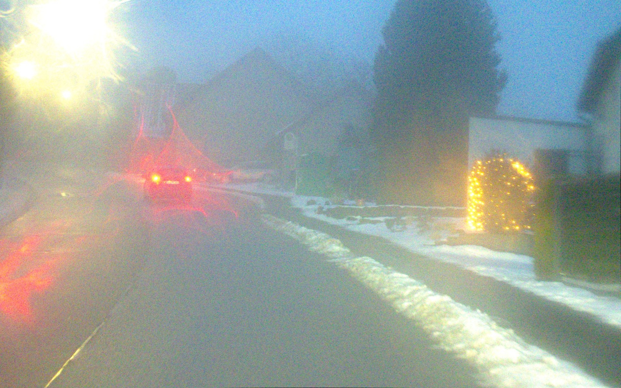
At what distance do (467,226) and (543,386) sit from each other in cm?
1957

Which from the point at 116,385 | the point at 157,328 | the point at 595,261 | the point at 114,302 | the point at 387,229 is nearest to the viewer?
the point at 116,385

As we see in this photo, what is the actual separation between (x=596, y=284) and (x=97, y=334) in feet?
24.4

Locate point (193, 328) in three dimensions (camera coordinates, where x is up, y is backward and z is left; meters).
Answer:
(-1.35, -10.89, 1.13)

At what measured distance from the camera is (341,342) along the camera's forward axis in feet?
33.5

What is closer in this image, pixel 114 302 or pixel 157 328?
pixel 157 328

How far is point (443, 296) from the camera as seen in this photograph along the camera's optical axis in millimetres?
12353

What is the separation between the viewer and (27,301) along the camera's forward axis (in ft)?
41.9

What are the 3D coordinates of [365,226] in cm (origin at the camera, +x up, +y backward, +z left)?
(-93, -2866, -149)

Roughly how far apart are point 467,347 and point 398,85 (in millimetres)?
30387

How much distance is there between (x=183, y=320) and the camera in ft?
37.7

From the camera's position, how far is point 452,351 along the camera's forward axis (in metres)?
9.56

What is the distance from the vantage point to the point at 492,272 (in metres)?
17.3

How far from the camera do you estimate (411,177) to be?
129 ft

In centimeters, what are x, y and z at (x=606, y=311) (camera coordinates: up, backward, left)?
(-133, -1223, -329)

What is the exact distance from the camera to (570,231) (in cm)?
1522

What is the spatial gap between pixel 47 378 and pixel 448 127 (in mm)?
30994

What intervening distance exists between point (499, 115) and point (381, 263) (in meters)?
17.7

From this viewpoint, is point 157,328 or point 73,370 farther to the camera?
point 157,328

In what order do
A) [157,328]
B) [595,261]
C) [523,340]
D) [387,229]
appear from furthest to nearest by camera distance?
[387,229] > [595,261] > [157,328] > [523,340]

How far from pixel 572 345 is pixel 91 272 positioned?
29.1 ft

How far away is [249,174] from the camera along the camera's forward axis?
70.7 meters
